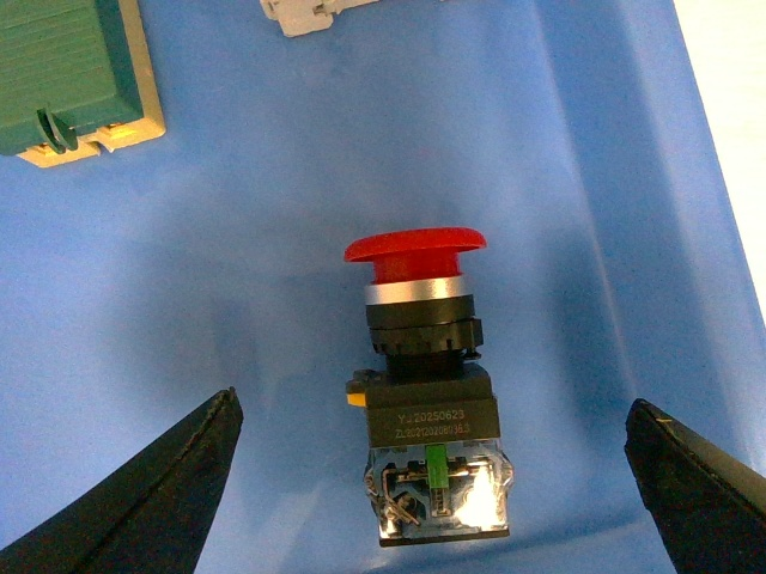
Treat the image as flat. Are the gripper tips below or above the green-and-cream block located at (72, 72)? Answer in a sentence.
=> The gripper tips appear below the green-and-cream block located at (72, 72) in the image.
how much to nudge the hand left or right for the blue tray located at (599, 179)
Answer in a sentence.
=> That's 2.1 inches right.
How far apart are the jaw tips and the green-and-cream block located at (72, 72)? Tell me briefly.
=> My estimate: 4.8 inches.
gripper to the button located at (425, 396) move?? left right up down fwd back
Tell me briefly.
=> About 0.0 inches right, 0.3 inches down and 0.3 inches forward.
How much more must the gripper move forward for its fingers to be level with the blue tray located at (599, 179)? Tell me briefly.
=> Close to 2.3 inches.
